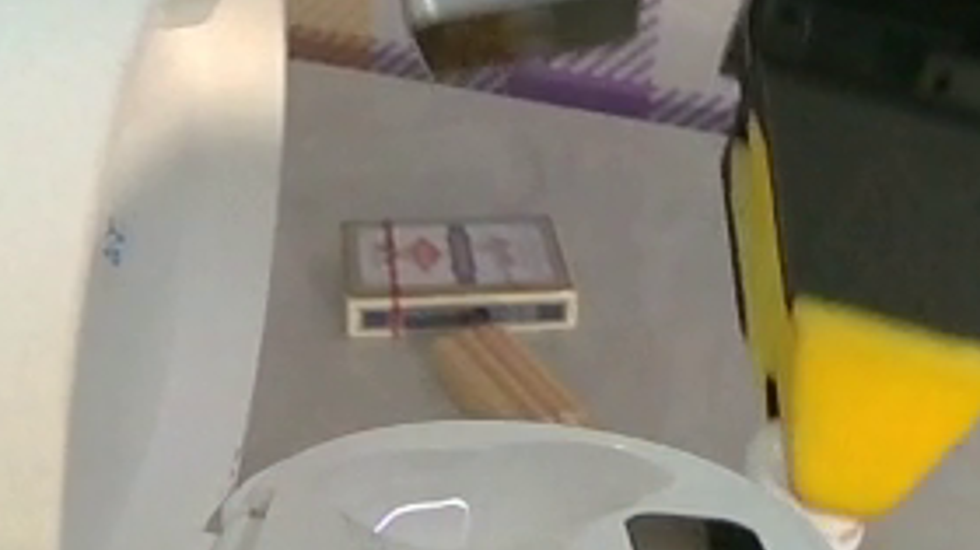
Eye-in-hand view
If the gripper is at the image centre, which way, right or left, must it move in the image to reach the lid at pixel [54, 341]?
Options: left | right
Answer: left
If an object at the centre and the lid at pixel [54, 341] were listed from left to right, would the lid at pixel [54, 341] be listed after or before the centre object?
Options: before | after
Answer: before
